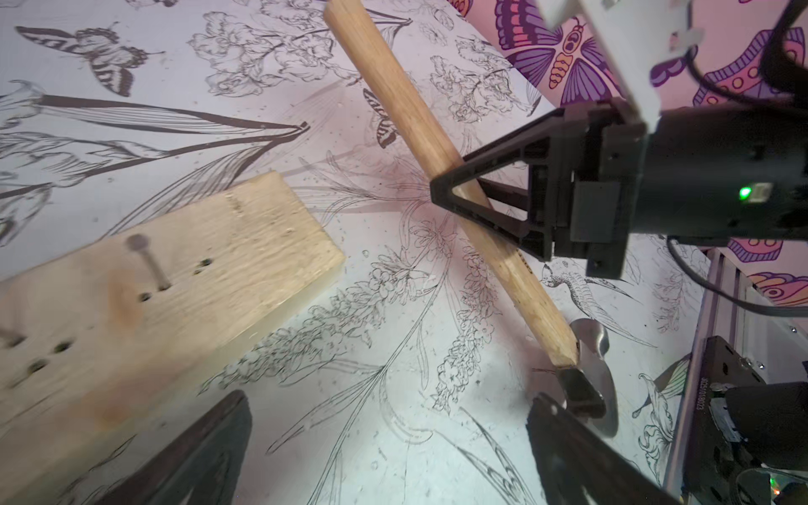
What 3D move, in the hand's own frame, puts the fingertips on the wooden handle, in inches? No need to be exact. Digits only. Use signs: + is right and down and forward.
-1, -5, 6
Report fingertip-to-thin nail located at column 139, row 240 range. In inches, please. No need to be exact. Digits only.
6
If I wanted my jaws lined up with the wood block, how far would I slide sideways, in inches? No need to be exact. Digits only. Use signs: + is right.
-5
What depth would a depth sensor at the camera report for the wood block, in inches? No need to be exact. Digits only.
5
